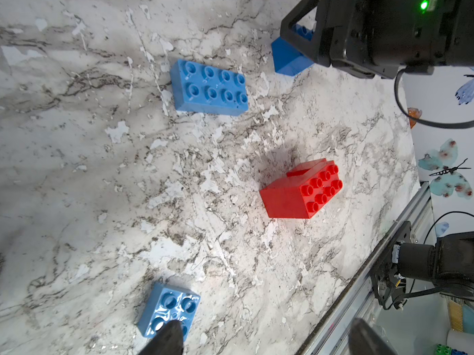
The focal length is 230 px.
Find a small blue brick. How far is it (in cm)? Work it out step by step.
Location: (174, 302)
Edges: (145, 306), (192, 322)
Size in the image = sqrt((192 - 145)**2 + (322 - 306)**2) = 50 px
True size ~ 3.6 cm
Distance = focal length * true size / size in the image = 230 * 3.6 / 50 = 16.6 cm
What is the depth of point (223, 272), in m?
0.219
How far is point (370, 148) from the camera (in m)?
0.427
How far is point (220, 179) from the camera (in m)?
0.221
